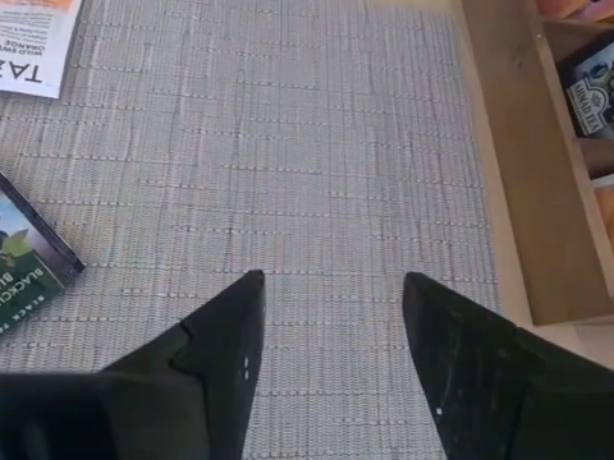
camera to the spot at pixel x=155, y=290 distance pls
Use a full sentence.
Answer:
Relative to the camera, the spot at pixel x=155, y=290 sits at a depth of 18.5 centimeters.
Please report the distance between the lens and the spot at pixel x=549, y=242. Use a full sentence.
Answer:
The distance from the camera to the spot at pixel x=549, y=242 is 20.9 centimeters.
The spot at pixel x=221, y=304 nearer to the lens than the spot at pixel x=385, y=339?
Answer:
yes
What's the depth to the spot at pixel x=165, y=147? Use a full sentence.
Answer:
From the lens, the spot at pixel x=165, y=147 is about 21.1 centimeters away.
Range to the spot at pixel x=31, y=107? Use a full sentence.
Answer:
The camera's distance to the spot at pixel x=31, y=107 comes out to 20.5 centimeters.
The spot at pixel x=384, y=353 is how far from the camera? Use a full sentence.
Answer:
The camera's distance to the spot at pixel x=384, y=353 comes out to 19.4 centimeters.
